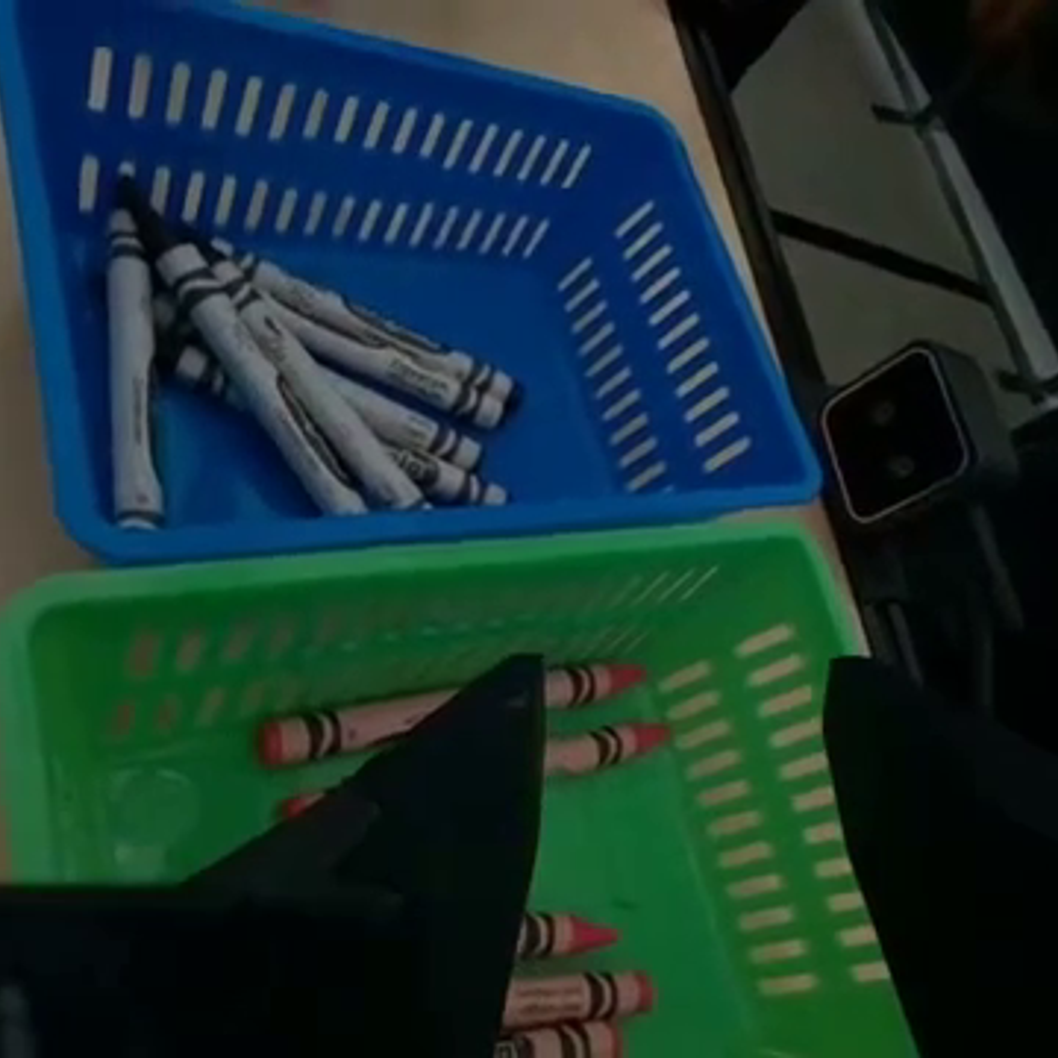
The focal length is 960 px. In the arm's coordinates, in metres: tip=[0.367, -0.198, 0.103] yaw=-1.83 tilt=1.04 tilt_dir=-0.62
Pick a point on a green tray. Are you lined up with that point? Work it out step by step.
Green tray: pixel (101, 665)
Going straight down, the gripper lands at: (385, 891)
Gap right in the picture ≈ -0.059 m
Gap up in the picture ≈ 0.017 m
Picture right, in the arm's axes = (cos(yaw), sin(yaw)) = (cos(-1.83), sin(-1.83)) = (-0.256, -0.967)
Picture up, in the arm's axes = (-sin(yaw), cos(yaw)) = (0.967, -0.256)
Move = gap right · picture right + gap up · picture up = -0.059 · (-0.256, -0.967) + 0.017 · (0.967, -0.256) = (0.032, 0.053) m
Goal = tip + move = (0.367, -0.198) + (0.032, 0.053) = (0.399, -0.145) m
Length of the move = √(0.032² + 0.053²) = 0.062 m
Lined up (within 0.02 m)? 0.062 ≥ 0.02, so no
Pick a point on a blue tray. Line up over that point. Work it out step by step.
Blue tray: pixel (630, 263)
Going straight down, the gripper lands at: (385, 891)
Gap right in the picture ≈ 0.031 m
Gap up in the picture ≈ 0.154 m
Picture right, in the arm's axes = (cos(yaw), sin(yaw)) = (cos(-1.83), sin(-1.83)) = (-0.256, -0.967)
Picture up, in the arm's axes = (-sin(yaw), cos(yaw)) = (0.967, -0.256)
Move = gap right · picture right + gap up · picture up = 0.031 · (-0.256, -0.967) + 0.154 · (0.967, -0.256) = (0.141, -0.069) m
Goal = tip + move = (0.367, -0.198) + (0.141, -0.069) = (0.508, -0.267) m
Length of the move = √(0.141² + (-0.069)²) = 0.157 m
Lined up to begin with (within 0.02 m)? 0.157 ≥ 0.02, so no
